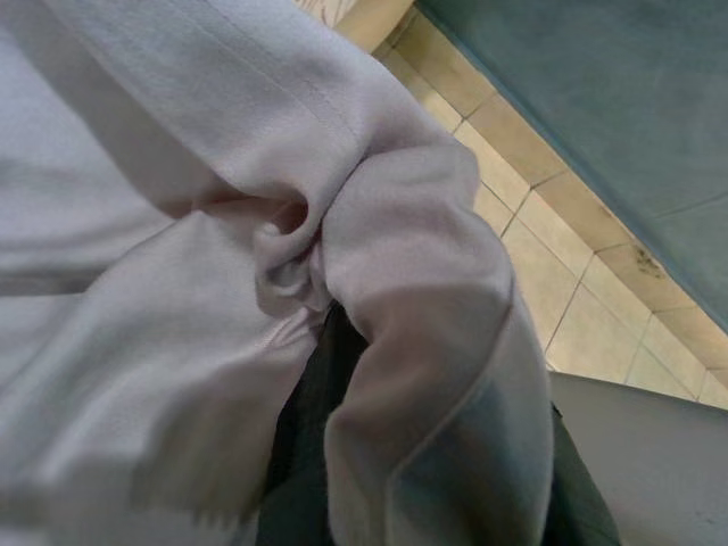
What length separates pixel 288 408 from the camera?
0.226 ft

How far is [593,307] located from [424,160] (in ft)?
3.177

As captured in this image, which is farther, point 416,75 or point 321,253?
point 416,75

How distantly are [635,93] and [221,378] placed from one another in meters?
0.774

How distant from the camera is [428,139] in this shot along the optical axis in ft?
0.292

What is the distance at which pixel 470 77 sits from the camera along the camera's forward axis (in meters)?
0.817

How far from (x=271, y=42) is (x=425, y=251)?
0.041 meters

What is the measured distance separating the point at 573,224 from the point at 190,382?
977 millimetres

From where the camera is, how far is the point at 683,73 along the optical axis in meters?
0.608

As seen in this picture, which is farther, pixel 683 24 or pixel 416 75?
pixel 416 75

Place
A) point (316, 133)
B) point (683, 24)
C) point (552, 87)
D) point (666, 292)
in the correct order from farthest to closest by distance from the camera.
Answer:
point (666, 292) > point (552, 87) > point (683, 24) > point (316, 133)

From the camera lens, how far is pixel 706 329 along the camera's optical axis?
962mm

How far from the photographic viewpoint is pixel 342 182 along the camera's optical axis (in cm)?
8.1

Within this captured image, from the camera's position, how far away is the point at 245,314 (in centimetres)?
9.7

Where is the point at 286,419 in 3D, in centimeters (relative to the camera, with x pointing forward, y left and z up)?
(6.8, 1.2, -2.2)

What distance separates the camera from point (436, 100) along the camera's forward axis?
86.3cm

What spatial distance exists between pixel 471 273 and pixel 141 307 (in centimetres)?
6.5

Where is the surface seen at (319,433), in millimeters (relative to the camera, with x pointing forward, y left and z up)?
(63, 7, -22)

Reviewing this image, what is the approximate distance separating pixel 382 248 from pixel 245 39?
0.128 ft

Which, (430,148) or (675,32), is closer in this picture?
(430,148)

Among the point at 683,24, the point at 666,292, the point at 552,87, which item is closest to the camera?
the point at 683,24

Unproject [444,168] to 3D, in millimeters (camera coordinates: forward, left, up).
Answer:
(81, -13, 18)

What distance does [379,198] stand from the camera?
7.6 centimetres
